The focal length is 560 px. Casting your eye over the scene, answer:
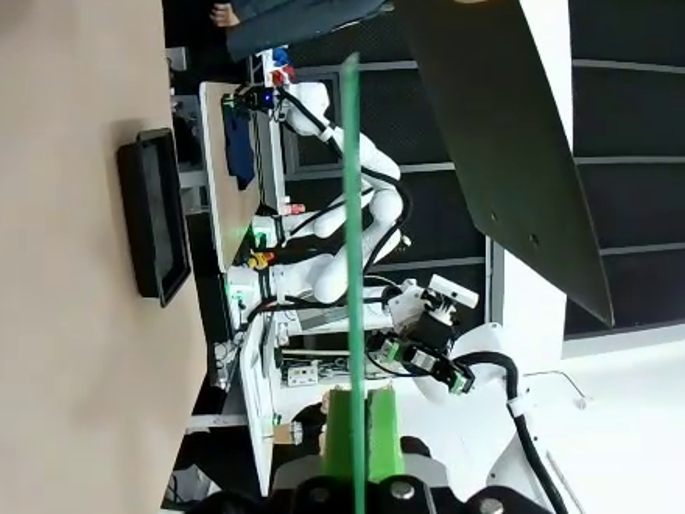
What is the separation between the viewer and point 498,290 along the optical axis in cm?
500.6

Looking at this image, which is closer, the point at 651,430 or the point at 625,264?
the point at 651,430

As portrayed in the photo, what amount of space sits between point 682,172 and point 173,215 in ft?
18.60

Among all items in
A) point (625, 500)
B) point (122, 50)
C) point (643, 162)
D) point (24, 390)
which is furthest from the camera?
point (643, 162)

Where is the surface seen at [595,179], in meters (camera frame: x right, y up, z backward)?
(2.368, 0.735, -4.900)

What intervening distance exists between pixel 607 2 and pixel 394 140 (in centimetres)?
235.6

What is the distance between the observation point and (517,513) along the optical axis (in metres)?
0.10

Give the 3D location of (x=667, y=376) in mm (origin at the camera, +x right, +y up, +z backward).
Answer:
(3075, -1125, -4658)

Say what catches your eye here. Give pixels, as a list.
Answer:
- PCB [354,245]

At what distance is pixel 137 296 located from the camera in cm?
58.6

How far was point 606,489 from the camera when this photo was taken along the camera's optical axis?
135.00 inches

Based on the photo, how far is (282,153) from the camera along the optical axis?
4423mm

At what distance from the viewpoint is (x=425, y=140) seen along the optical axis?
469.2cm

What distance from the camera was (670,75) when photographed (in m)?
4.63

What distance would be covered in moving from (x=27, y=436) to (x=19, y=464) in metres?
0.02

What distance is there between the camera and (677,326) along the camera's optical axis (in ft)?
17.61

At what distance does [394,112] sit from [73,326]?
4.42 m

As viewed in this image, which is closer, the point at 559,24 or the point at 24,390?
the point at 24,390
